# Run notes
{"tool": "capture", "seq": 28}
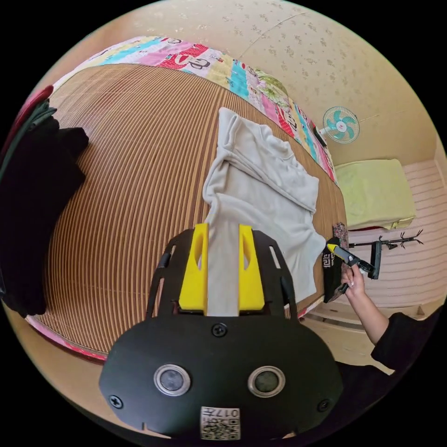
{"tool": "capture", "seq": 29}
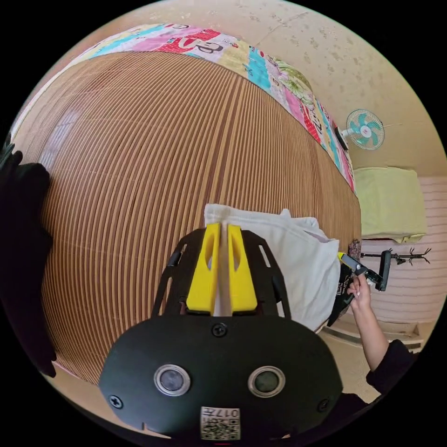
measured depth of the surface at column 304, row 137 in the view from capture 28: 68 cm
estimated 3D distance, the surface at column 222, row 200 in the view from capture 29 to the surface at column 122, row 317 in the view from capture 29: 21 cm
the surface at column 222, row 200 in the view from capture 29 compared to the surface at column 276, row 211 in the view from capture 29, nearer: the surface at column 222, row 200 in the view from capture 29
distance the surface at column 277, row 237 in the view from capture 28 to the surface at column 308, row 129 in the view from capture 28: 110 cm
